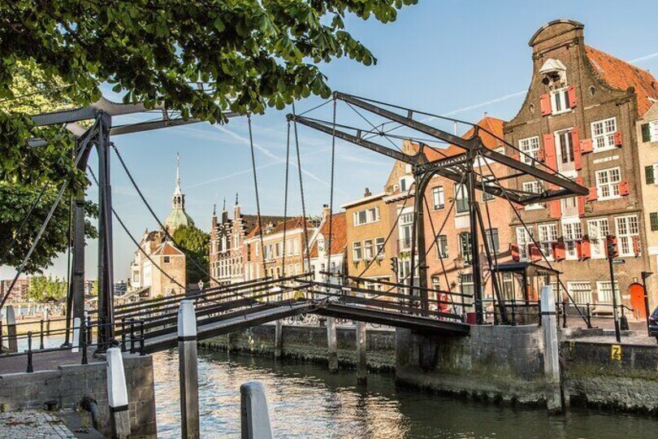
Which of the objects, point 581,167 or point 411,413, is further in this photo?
point 581,167

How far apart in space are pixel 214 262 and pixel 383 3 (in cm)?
7479

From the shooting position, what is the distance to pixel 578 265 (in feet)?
98.8

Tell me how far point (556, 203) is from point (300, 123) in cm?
1630

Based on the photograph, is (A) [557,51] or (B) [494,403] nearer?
(B) [494,403]

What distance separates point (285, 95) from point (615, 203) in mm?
26178

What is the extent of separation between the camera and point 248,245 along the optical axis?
6767 cm

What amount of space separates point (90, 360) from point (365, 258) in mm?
32960

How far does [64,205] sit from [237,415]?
9921mm

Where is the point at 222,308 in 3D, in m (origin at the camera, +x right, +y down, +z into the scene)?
(-2.61, 2.19, 15.97)

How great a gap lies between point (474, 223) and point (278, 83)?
14.3 meters

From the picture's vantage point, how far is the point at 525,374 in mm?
17159

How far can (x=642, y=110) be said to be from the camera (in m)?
30.2

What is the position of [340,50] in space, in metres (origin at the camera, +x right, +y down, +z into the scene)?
(0.11, -1.61, 6.21)

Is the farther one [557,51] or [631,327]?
[557,51]

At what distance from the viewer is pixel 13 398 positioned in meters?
11.0

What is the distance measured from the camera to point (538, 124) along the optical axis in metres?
32.5

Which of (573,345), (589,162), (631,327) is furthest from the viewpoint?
(589,162)

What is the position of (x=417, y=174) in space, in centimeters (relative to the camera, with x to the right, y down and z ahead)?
(290, -148, 2128)

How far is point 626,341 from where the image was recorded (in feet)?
57.7

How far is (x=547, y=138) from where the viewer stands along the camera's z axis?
31793 millimetres

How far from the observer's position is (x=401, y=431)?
15.5 m

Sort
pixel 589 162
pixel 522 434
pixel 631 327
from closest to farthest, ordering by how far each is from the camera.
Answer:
pixel 522 434 → pixel 631 327 → pixel 589 162
